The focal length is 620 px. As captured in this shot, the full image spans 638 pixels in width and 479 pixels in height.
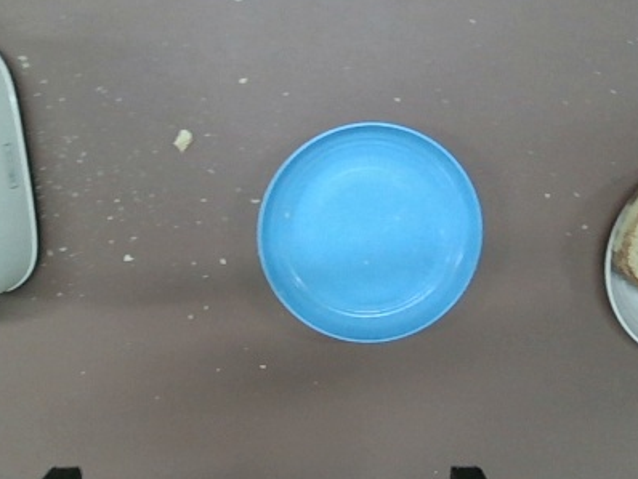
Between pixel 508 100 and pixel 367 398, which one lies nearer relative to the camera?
pixel 508 100

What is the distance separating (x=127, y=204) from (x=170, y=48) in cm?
14.4

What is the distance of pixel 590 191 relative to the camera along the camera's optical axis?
1.863 ft

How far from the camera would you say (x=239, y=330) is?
0.591 m

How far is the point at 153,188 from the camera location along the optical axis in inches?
22.21

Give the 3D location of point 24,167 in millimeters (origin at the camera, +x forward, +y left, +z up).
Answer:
(544, 261, 64)

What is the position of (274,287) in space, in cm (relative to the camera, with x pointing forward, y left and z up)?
(55.8, 4.0, -4.3)

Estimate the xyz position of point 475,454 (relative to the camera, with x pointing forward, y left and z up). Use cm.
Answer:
(61.7, -15.5, -21.4)

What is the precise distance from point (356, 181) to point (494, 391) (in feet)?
0.809

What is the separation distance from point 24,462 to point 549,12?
655 mm

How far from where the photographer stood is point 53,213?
56.7 centimetres

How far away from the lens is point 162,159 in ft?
1.834

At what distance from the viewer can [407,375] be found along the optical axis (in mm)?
601

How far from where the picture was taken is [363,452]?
0.616 meters

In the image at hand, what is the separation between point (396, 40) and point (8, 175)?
1.145ft

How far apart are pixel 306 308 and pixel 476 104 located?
238 millimetres

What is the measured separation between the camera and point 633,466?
0.620 metres

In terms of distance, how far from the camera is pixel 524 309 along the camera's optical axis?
1.932 feet

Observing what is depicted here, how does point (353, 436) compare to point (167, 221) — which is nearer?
point (167, 221)

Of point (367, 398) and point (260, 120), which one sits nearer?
point (260, 120)

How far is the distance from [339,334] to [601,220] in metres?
0.263
